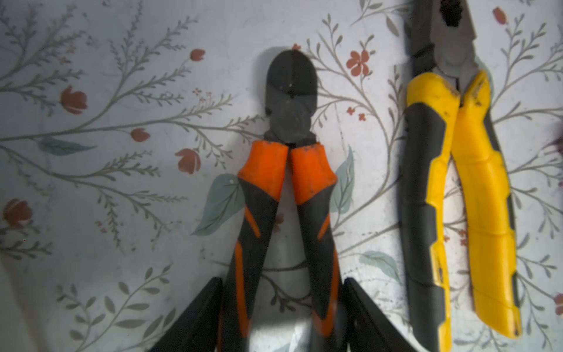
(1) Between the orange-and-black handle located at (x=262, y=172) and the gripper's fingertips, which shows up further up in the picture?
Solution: The orange-and-black handle located at (x=262, y=172).
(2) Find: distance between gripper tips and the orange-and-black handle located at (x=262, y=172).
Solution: 54 mm.
